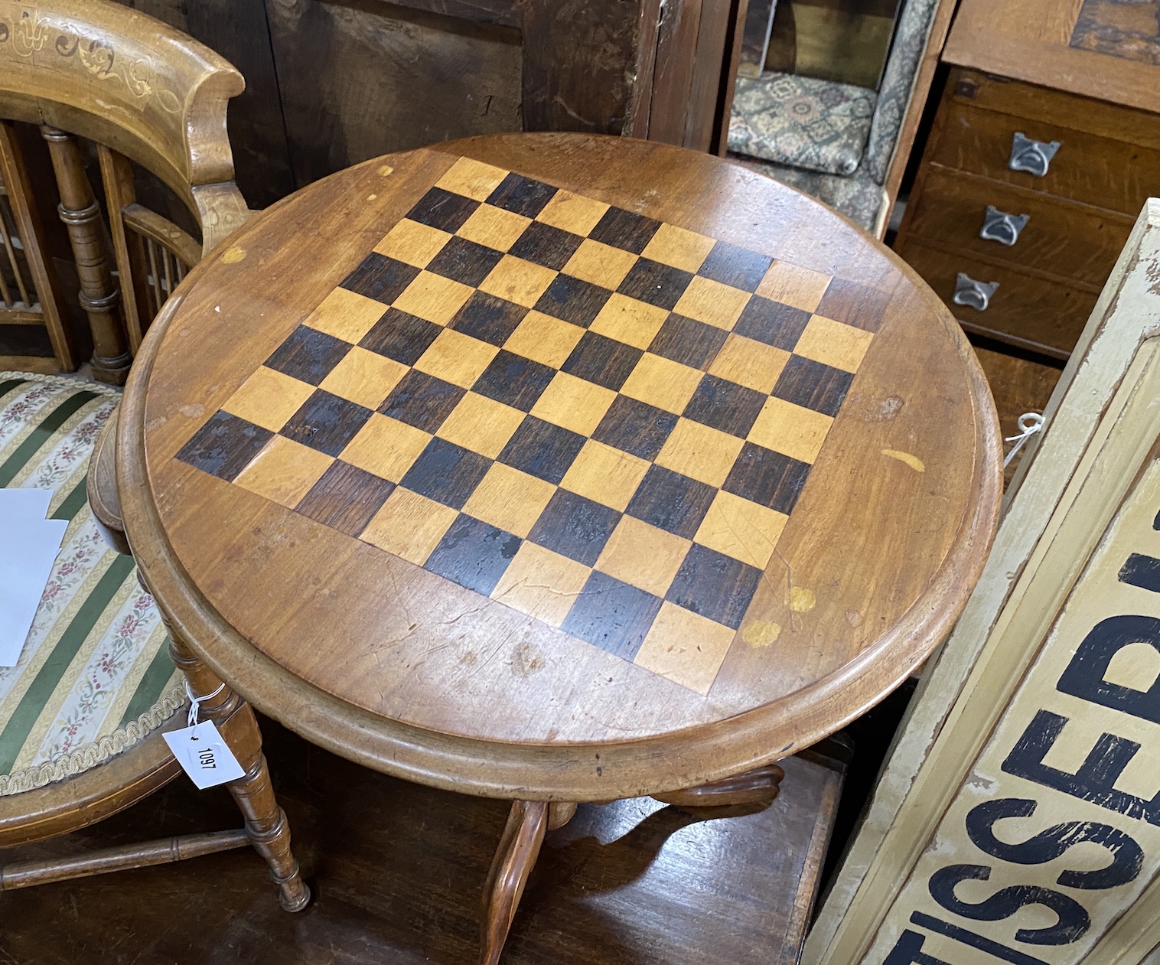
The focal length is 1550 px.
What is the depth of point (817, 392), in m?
1.107
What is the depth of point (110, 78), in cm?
125.9
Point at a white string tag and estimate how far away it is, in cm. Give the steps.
Location: (203, 748)
Endpoints: (186, 684), (217, 784)
Apparent span = sqrt((217 - 186)**2 + (784 - 684)**2) = 105 px
True span ~ 7.5 cm
Distance from the camera = focal length * true span / apparent span = 1550 * 7.5 / 105 = 110.7 cm
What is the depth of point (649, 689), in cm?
93.8
